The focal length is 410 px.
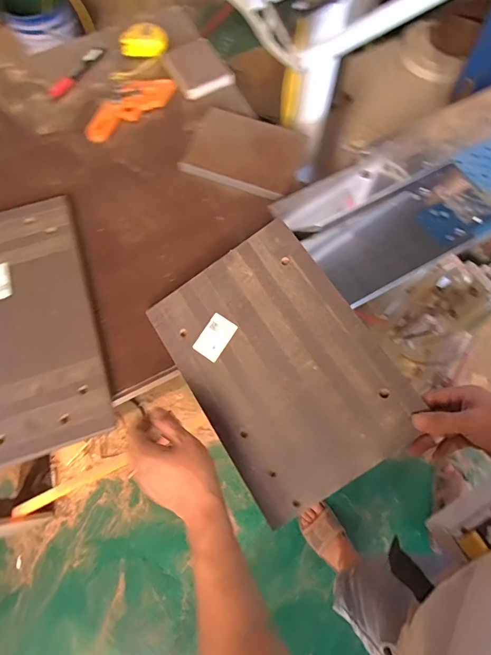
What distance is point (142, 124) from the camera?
2.476ft

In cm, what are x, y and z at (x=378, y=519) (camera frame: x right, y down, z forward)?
(41.4, 59.8, 128.0)

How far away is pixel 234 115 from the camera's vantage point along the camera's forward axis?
0.74 m

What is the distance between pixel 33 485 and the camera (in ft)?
4.34

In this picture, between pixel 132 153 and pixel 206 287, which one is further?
pixel 132 153

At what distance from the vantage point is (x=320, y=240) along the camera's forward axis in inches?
25.71

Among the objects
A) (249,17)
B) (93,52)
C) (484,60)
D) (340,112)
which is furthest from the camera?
(340,112)

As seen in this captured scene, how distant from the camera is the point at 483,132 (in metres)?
0.71

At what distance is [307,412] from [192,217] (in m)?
0.37

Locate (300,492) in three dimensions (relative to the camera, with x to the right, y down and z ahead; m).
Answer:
(0.069, 0.205, 0.512)

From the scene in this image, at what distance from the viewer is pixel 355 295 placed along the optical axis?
0.66 meters

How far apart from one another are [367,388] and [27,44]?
2129mm

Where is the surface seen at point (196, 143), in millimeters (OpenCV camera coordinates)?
(-88, -329, 736)

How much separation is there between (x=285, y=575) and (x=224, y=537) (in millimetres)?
983

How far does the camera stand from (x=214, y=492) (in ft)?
1.44

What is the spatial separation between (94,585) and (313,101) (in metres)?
1.42

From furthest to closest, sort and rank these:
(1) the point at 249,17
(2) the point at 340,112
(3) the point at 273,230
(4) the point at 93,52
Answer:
(2) the point at 340,112
(4) the point at 93,52
(3) the point at 273,230
(1) the point at 249,17

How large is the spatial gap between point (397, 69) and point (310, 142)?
23.87 inches

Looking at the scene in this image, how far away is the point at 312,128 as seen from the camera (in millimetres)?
790

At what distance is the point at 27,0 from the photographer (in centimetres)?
202.0

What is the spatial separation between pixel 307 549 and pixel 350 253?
100.1 cm

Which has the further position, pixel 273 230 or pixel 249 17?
pixel 273 230
